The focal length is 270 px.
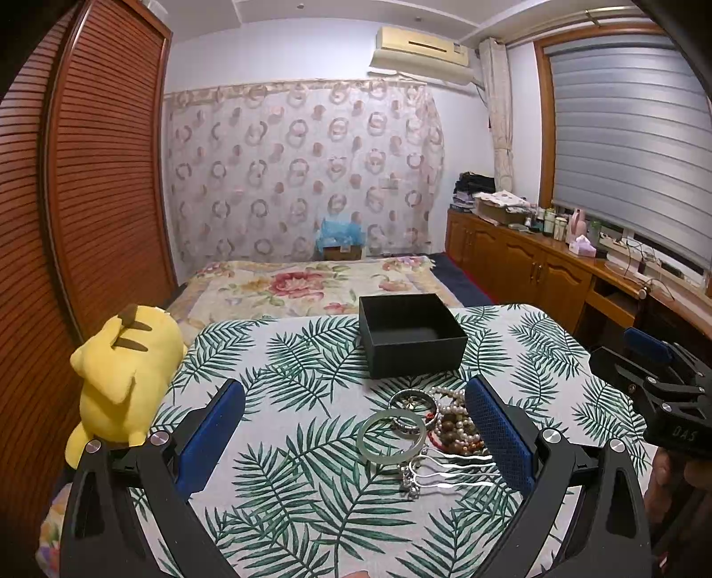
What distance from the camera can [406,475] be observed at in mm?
216

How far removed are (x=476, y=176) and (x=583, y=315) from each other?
1465mm

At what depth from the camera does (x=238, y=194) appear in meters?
1.906

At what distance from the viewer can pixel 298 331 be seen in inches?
17.25

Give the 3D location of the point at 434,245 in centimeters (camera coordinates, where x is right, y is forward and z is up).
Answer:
(72.6, 241.7, 52.9)

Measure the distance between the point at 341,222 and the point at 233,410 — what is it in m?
2.207

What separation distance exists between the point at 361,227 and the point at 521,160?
151.6cm

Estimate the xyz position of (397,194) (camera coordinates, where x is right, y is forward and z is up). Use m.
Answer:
(0.346, 2.146, 0.902)

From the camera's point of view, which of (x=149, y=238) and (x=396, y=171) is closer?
(x=149, y=238)

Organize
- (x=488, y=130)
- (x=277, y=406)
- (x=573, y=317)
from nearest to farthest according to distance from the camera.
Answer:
1. (x=277, y=406)
2. (x=573, y=317)
3. (x=488, y=130)

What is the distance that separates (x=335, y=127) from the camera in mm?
1836

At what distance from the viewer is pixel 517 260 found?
5.000ft

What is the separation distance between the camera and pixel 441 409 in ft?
0.912

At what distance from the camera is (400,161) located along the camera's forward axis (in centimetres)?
202.2

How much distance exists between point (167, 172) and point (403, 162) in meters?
1.972

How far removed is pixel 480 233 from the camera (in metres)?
1.885

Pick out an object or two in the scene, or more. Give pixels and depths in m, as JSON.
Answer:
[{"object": "silver hairpin", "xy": [449, 471], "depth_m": 0.222}]

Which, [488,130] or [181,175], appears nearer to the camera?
[181,175]
